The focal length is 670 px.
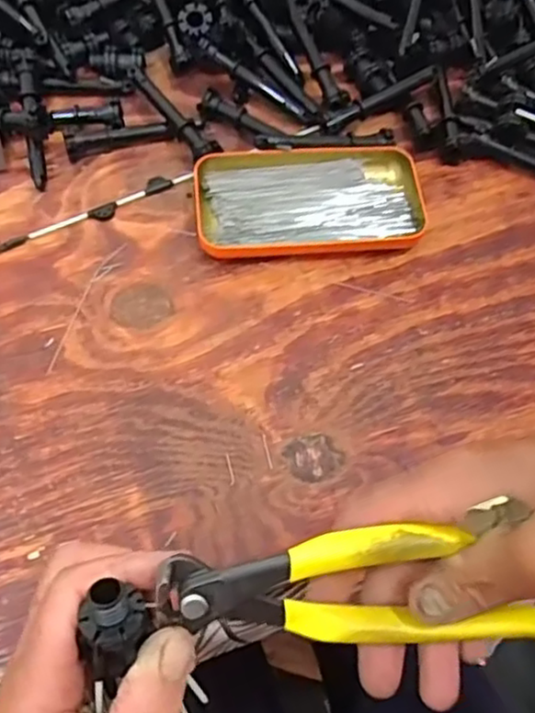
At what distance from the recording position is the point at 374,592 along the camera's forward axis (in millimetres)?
278

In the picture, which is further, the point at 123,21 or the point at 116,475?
the point at 123,21

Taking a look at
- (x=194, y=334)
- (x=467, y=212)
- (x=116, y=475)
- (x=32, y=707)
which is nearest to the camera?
(x=32, y=707)

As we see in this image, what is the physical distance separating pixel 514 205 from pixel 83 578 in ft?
1.22

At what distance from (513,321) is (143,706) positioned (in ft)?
1.01

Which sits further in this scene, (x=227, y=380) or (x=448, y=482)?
(x=227, y=380)

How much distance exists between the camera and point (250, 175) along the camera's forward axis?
45.3cm

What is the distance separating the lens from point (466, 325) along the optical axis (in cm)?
41.4

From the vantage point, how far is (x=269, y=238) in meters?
0.42

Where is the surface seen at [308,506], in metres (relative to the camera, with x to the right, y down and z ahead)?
(0.022, 0.080, 0.355)

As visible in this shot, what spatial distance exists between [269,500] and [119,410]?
0.10 meters

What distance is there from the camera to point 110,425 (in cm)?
37.0

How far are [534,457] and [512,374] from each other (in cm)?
17.4

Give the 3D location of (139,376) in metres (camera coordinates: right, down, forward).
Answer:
(-0.074, 0.011, 0.385)

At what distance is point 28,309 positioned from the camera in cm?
40.2

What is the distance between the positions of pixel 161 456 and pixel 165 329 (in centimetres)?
8.0

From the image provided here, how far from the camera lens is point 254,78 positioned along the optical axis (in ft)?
1.60

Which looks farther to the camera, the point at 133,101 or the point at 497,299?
the point at 133,101

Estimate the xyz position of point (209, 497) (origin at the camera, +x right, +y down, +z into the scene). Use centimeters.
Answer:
(-3.1, 7.5, 35.3)

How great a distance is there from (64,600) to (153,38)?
16.49 inches

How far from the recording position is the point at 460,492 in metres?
0.24

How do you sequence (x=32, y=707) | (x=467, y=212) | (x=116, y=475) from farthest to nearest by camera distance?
1. (x=467, y=212)
2. (x=116, y=475)
3. (x=32, y=707)

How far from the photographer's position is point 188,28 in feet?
1.59
